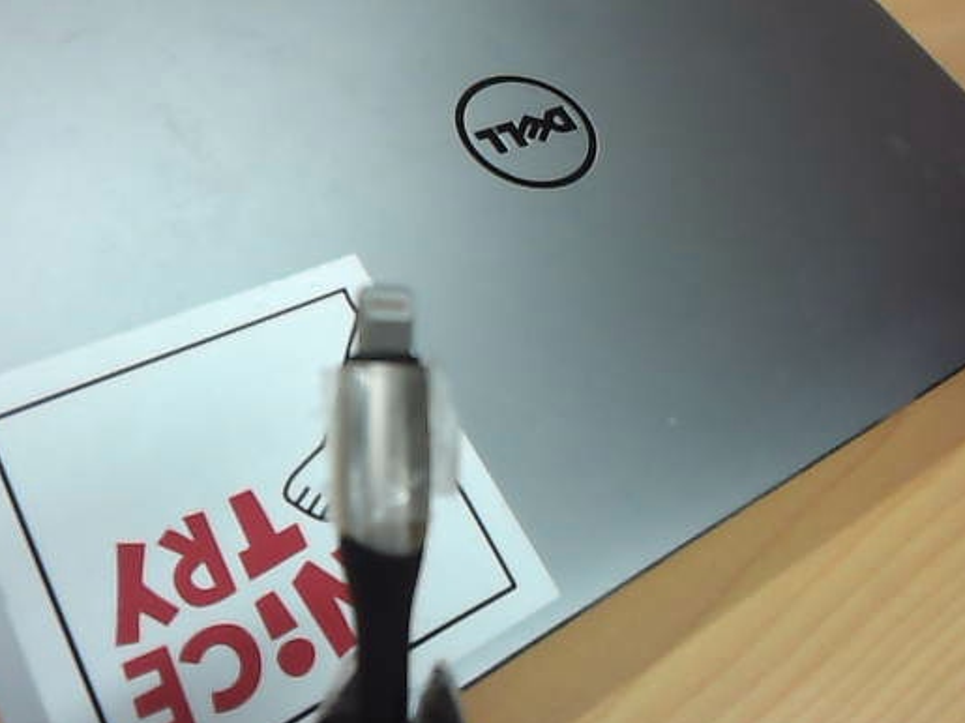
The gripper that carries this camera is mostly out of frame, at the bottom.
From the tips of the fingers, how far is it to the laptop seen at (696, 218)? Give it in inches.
6.8 in, roughly.

